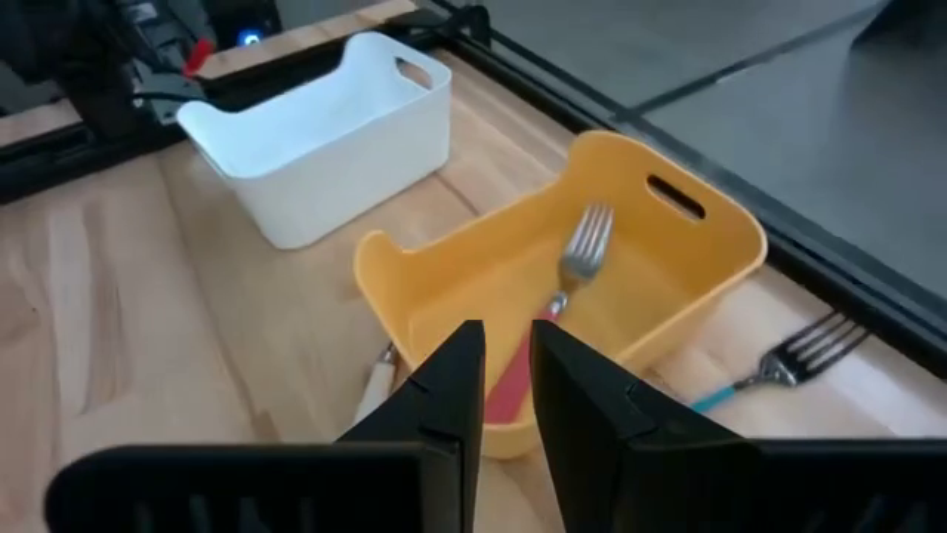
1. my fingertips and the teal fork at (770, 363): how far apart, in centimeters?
24.6
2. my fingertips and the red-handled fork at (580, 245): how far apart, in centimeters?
24.3
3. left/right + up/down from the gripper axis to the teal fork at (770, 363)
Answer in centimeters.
16.7 right and 10.0 down
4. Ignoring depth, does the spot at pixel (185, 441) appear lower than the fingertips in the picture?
yes
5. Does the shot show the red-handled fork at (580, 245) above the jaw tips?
yes
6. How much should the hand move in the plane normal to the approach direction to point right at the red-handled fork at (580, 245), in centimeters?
6.6 right and 5.2 down
